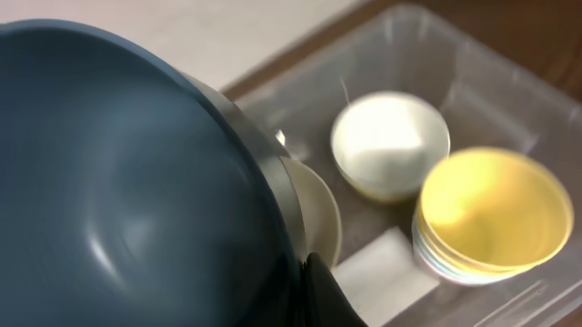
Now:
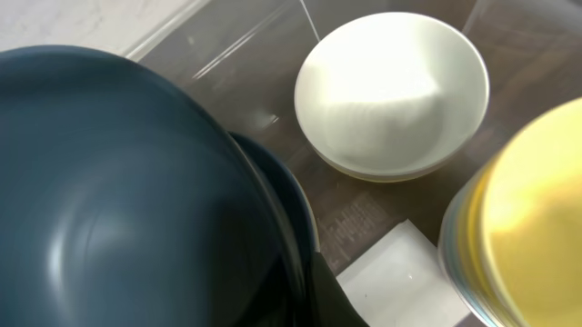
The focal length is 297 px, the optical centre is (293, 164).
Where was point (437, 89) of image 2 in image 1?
[421, 144]
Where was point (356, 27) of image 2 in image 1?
[373, 101]
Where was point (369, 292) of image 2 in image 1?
[367, 271]
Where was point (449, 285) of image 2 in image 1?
[419, 270]
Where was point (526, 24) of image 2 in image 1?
[486, 108]
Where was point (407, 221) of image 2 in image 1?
[396, 227]
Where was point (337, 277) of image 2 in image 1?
[346, 260]
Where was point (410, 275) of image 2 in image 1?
[395, 262]
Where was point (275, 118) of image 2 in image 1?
[312, 151]
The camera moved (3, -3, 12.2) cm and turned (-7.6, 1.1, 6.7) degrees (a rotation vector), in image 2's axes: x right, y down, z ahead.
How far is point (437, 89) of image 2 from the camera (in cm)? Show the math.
In image 1: (421, 144)
Lens distortion: small
Without the rotation = (421, 144) rotated by (7.6, -1.1, -6.7) degrees = (411, 89)
Shift in x = 411 − 437 = -26 px
Pixels from centre = 411 − 293 = 118 px
Depth = (focal length × move right − pixels from centre × move ahead) ÷ shift = (297 × 3 − 118 × 12.2) ÷ (-26) = (891 − 1439.6) ÷ (-26) = -548.6 ÷ (-26) = 21.1 cm
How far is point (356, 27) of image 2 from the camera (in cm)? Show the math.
In image 1: (373, 101)
Lens distortion: small
Without the rotation = (373, 101) rotated by (7.6, -1.1, -6.7) degrees = (359, 50)
Shift in y = 50 − 27 = 23 px
Pixels from centre = 50 − 164 = -114 px
Depth = (focal length × move down − pixels from centre × move ahead) ÷ shift = (297 × (-3) − (-114) × 12.2) ÷ 23 = (-891 − (-1390.8)) ÷ 23 = 499.8 ÷ 23 = 21.7 cm
